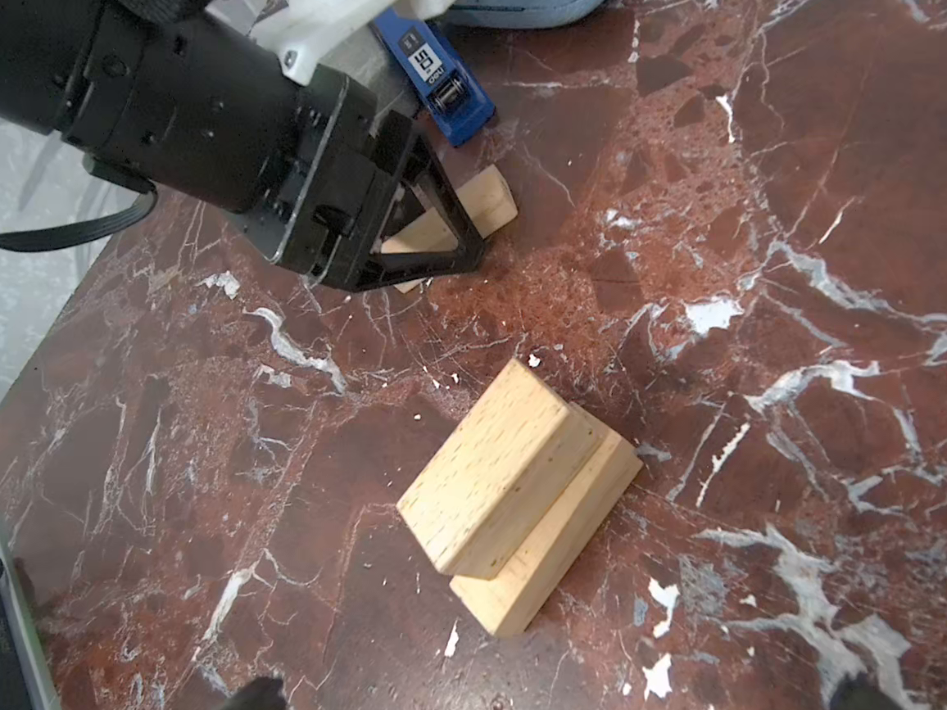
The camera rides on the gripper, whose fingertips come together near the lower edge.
How much left-right adjustment before the fingers are lined up with the tower at (508, 488) (centimeters)? No need to be exact. -> Estimate: 1 centimetre left.
Approach-axis distance from fingertips to the tower at (508, 488), please. (Unit: centimeters) No need to be exact. -> Approximately 7 centimetres.
